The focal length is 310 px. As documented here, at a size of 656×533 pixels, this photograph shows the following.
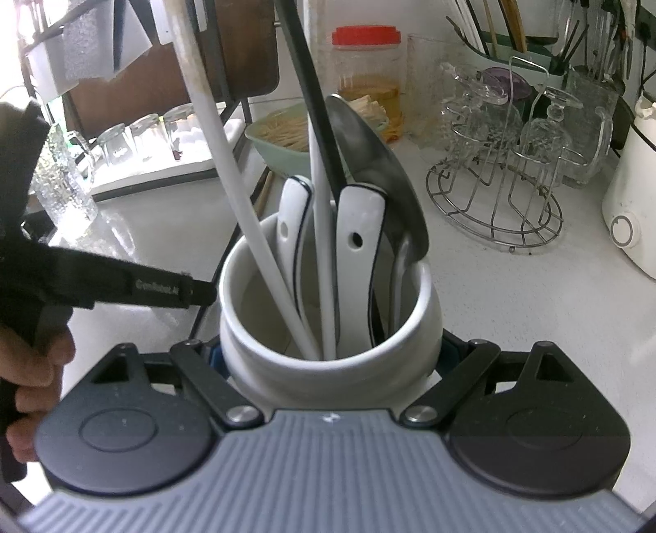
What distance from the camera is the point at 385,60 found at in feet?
1.089

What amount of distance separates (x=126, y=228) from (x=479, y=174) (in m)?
0.452

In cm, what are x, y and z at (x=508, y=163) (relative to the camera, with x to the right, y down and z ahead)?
(23.5, -12.1, 34.3)

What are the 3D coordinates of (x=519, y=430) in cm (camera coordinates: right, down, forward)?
(3.8, 3.5, 4.5)

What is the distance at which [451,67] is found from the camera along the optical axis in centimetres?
30.2

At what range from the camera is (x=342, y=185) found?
97mm

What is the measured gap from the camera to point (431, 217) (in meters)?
0.297

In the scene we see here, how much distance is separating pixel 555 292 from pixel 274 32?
0.447 m

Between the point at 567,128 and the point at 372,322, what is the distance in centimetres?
33.4

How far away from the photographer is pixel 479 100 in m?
0.248

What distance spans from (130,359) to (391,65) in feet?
1.358

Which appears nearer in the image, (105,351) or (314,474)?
(314,474)

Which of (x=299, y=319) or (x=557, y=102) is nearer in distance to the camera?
(x=299, y=319)

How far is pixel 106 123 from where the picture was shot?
368mm

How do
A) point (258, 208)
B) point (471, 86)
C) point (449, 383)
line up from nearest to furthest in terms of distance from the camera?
point (449, 383), point (471, 86), point (258, 208)

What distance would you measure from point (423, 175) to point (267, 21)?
29.3cm

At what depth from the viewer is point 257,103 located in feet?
1.561

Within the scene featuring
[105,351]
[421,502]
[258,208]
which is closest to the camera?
[421,502]

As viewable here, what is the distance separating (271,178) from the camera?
359 mm

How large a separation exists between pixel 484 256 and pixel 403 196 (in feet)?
0.686

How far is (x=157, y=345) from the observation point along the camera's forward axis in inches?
8.39

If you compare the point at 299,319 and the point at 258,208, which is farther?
the point at 258,208

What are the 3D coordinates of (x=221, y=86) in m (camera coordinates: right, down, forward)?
(-0.150, -0.227, 0.347)
